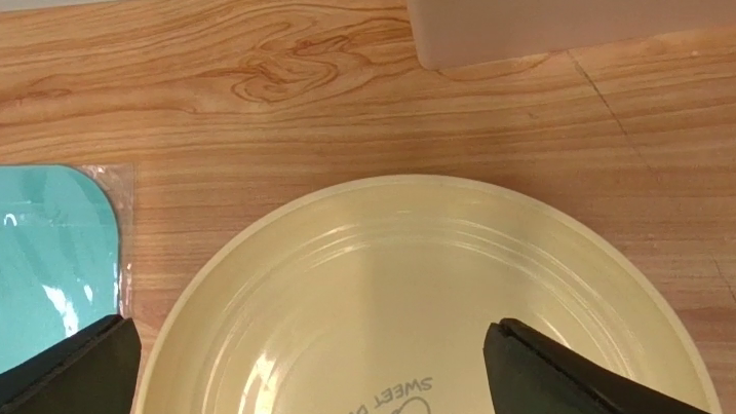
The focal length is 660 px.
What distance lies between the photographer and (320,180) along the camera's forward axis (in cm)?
27.9

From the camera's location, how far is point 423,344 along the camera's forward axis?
26.1 cm

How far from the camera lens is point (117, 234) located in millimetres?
288

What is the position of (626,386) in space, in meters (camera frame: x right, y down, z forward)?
(0.040, 0.028, 0.103)

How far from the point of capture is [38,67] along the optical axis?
299 millimetres

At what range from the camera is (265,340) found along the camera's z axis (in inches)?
10.36

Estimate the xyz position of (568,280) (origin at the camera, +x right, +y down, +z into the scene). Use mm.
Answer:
(72, 27, 246)

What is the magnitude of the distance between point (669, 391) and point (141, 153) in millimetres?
229

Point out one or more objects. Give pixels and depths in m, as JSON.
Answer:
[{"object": "top plate", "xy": [401, 276], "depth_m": 0.258}]

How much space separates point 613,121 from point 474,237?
0.073 m

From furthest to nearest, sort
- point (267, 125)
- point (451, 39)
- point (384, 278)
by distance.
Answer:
1. point (267, 125)
2. point (384, 278)
3. point (451, 39)

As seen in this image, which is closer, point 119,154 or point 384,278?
point 384,278

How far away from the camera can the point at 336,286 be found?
26.0 centimetres

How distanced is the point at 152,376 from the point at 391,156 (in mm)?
128

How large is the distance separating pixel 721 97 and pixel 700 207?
0.136ft

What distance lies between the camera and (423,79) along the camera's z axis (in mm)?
277

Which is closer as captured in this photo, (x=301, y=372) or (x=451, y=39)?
(x=451, y=39)

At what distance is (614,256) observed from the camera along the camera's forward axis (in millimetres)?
225
